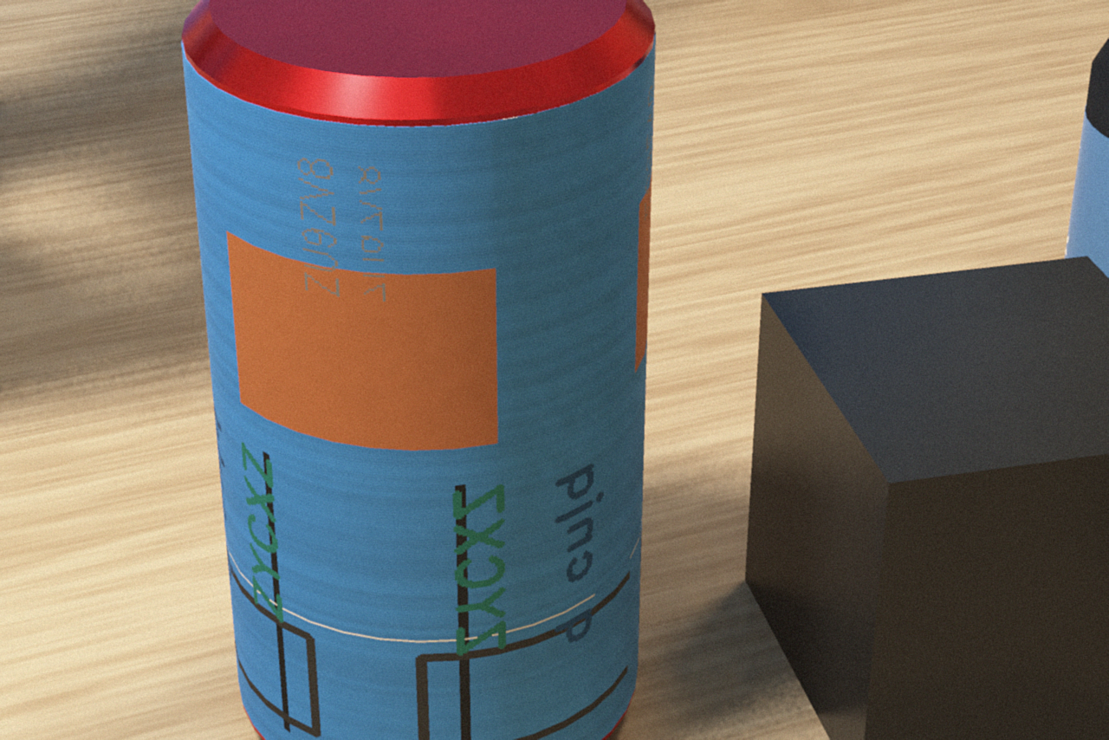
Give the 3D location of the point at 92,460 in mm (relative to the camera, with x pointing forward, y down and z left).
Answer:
(426, 18, 90)

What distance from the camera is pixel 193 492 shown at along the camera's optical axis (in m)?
0.416

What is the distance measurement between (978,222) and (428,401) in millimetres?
249

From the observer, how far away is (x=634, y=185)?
11.96 inches

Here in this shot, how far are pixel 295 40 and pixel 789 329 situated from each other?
0.336 feet

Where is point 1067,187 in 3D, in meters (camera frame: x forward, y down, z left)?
(0.532, -0.044, -0.125)

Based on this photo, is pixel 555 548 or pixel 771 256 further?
pixel 771 256

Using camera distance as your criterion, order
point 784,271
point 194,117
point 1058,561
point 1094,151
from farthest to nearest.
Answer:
point 784,271 → point 1094,151 → point 1058,561 → point 194,117

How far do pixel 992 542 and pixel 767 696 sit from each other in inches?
2.27

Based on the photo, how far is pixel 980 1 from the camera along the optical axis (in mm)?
639

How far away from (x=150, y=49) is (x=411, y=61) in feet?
1.110

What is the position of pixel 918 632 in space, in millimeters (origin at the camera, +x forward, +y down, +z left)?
(329, 40, -55)

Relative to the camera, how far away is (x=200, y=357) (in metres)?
0.460

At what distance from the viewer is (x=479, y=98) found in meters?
0.279

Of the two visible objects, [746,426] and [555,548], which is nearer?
[555,548]

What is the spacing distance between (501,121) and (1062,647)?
0.127m

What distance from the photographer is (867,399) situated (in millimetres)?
333

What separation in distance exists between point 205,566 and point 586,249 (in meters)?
0.129

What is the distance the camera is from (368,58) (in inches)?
11.20

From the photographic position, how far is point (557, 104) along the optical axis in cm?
28.3

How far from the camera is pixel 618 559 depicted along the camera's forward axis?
1.092 ft

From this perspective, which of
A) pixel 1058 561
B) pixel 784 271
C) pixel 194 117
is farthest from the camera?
pixel 784 271

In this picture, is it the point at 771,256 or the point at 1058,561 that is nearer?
the point at 1058,561
